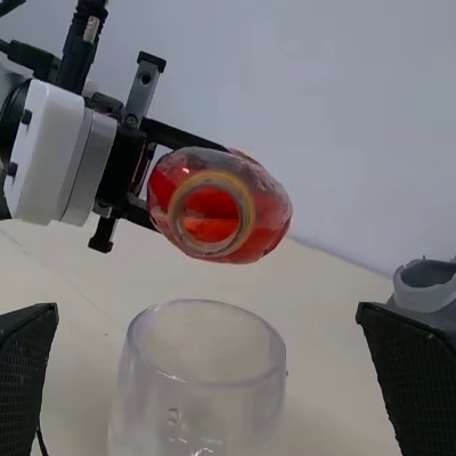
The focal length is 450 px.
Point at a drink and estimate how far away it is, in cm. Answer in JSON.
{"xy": [218, 212], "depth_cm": 17.6}
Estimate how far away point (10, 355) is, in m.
0.075
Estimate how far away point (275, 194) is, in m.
0.186
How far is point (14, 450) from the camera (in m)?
0.075
